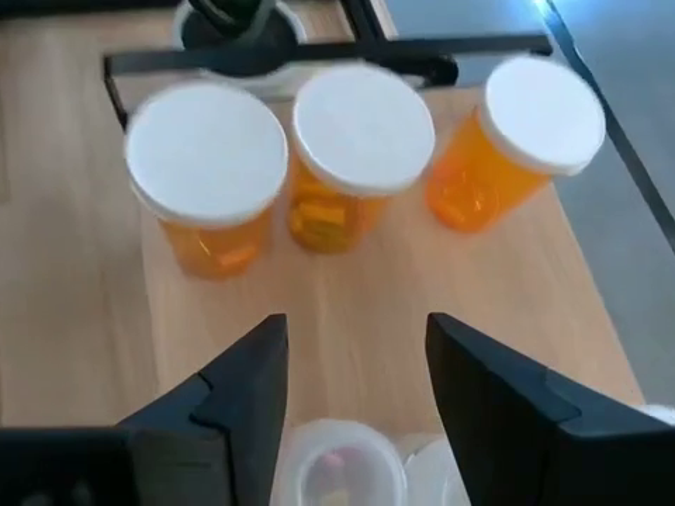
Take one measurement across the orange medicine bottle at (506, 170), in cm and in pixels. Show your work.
True size ≈ 7.3 cm
Edge pixels: (469, 230), (570, 70)
Apparent size = √((570 - 469)² + (230 - 70)²) = 189 px
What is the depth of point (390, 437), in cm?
17.0
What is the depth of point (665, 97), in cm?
175.8
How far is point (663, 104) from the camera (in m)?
1.739
